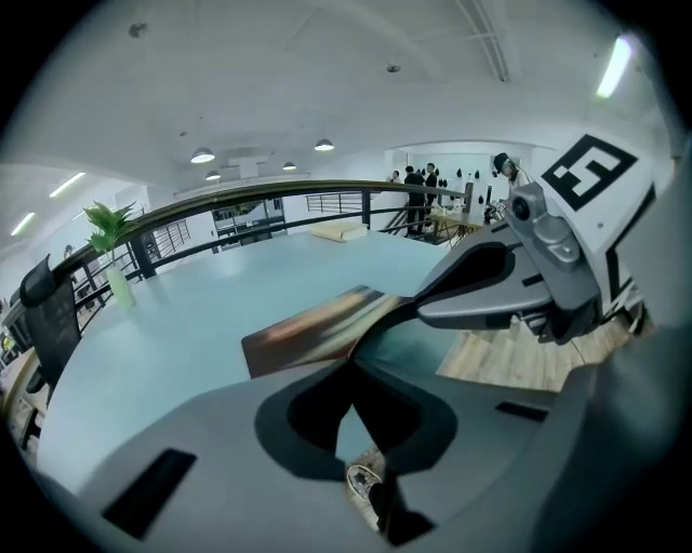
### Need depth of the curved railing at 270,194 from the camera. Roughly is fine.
It's roughly 730 mm from the lens.

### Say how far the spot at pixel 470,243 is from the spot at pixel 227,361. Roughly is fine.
299 mm or so.

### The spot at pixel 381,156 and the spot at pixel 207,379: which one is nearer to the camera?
The spot at pixel 207,379 is closer to the camera.

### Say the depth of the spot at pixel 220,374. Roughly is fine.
Somewhere near 149 mm.

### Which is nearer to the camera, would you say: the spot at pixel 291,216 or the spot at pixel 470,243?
Should be the spot at pixel 470,243.

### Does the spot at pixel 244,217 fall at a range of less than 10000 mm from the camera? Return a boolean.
true

